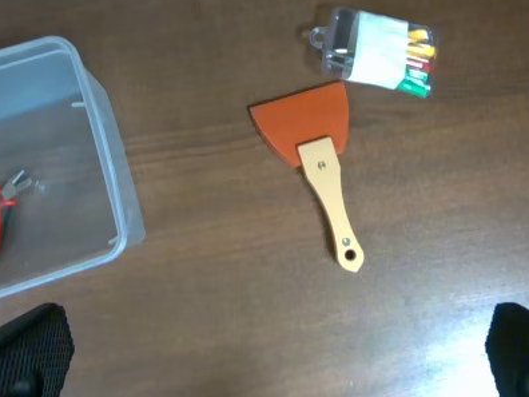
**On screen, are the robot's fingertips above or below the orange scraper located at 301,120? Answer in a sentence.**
The robot's fingertips appear below the orange scraper located at 301,120 in the shot.

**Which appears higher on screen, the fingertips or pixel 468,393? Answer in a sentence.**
In the camera image, the fingertips appear higher than pixel 468,393.

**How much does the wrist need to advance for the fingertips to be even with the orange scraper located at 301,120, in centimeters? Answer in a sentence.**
The remaining forward travel before the fingers are even with the orange scraper located at 301,120 is 34.1 centimeters.

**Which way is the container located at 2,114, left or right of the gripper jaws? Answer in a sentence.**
Relative to the gripper, the container located at 2,114 is on the left.

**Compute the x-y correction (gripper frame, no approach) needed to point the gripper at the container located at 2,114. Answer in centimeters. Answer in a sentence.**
The sideways and vertical offset from the gripper's axis to the container located at 2,114 is 27.3 centimeters left and 5.9 centimeters down.

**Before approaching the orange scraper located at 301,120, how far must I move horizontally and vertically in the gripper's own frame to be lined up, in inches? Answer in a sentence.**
Aligning the claw with the orange scraper located at 301,120 in the gripper's frame takes 1.0 inches right and 2.6 inches down.

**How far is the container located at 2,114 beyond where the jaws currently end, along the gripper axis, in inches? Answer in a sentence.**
The approach-axis offset between the TCP and the container located at 2,114 is 13.4 inches.

